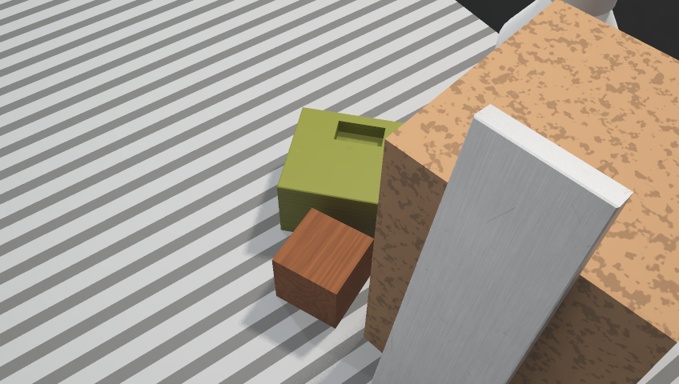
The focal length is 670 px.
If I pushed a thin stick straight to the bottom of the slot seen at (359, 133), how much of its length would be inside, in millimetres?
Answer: 9
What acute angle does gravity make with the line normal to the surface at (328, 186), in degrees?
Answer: 0
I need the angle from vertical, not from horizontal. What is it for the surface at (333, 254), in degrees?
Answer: 90
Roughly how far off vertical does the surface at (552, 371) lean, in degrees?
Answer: 0
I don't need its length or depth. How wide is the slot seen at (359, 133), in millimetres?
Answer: 14
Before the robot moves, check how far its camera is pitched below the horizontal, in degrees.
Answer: 53
